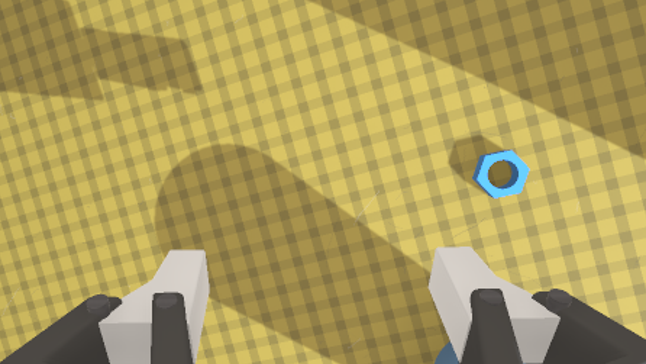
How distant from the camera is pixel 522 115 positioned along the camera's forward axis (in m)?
0.219

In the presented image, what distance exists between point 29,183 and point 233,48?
13.9 cm

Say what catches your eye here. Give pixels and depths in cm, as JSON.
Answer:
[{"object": "nut", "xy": [516, 173], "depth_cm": 21.5}]

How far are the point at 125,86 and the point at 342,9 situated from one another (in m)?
0.118

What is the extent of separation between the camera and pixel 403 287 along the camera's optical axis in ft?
0.756

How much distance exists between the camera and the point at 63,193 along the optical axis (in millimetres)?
245

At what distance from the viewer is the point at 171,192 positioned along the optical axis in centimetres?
23.9

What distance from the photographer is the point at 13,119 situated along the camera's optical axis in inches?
9.63

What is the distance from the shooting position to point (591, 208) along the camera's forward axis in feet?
0.719

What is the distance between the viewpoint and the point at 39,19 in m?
0.238

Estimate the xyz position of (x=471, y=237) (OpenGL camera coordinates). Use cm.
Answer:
(6.9, -2.6, -22.5)

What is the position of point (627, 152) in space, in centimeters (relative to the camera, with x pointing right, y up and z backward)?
(13.3, 1.3, -21.6)

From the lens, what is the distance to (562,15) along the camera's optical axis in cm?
21.4

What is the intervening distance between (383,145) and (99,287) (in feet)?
0.566
